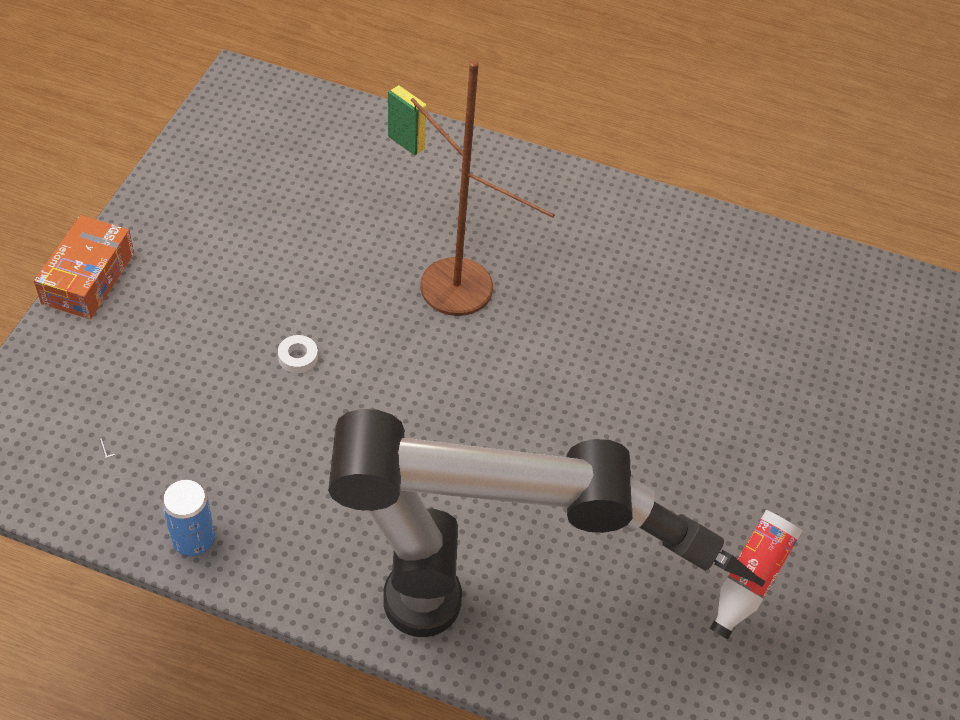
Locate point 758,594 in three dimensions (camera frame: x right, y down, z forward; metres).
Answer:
(0.391, 0.329, 1.883)

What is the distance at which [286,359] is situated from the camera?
2.233 metres

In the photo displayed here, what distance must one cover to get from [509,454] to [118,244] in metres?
0.913

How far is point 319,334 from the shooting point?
2.292 m

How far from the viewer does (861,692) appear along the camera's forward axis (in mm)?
1965

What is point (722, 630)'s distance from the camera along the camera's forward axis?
189.1cm

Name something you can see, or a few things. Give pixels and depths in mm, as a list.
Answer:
- bottle [761, 563]: 1882 mm
- sponge [406, 120]: 2165 mm

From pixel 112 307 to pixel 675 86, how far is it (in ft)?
7.671

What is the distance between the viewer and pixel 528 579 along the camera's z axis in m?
2.040

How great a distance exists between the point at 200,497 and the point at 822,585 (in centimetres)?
95.3

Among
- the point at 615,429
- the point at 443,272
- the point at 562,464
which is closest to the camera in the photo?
the point at 562,464

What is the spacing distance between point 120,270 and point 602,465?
1.000 m

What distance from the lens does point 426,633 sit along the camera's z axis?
1.959m

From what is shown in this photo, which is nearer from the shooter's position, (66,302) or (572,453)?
(572,453)

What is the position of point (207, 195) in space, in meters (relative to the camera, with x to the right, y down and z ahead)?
(-0.501, -0.303, 2.466)

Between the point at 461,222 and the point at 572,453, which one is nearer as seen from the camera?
the point at 572,453

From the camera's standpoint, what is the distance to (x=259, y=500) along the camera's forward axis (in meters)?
2.092

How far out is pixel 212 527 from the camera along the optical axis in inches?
79.36
